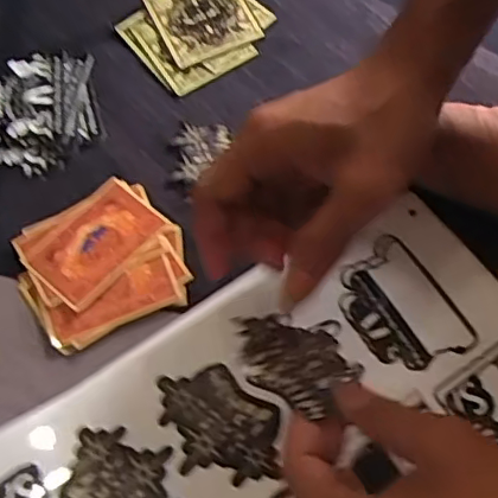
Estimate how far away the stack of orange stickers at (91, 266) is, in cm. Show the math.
Edges: (32, 311), (179, 226)
Physical size ≈ 10.6 cm
Apparent size = √((179 - 32)² + (311 - 226)²) = 170 px
Focal length ≈ 660 px
Distance = focal length · physical size / apparent size = 660 · 10.6 / 170 = 41.2 cm
